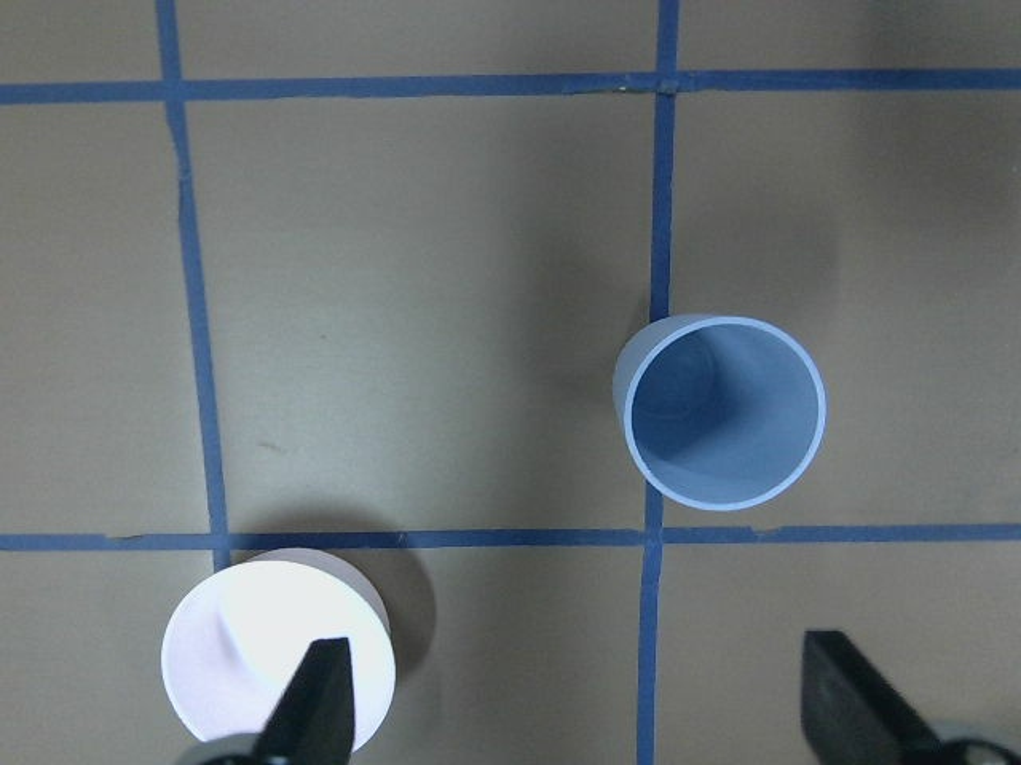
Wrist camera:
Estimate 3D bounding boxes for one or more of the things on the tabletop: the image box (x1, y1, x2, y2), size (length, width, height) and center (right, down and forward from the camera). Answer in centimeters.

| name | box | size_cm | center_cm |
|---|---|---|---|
| blue cup | [613, 316, 826, 512] | [7.7, 7.6, 10.0] | [8.5, 0.4, 34.0] |

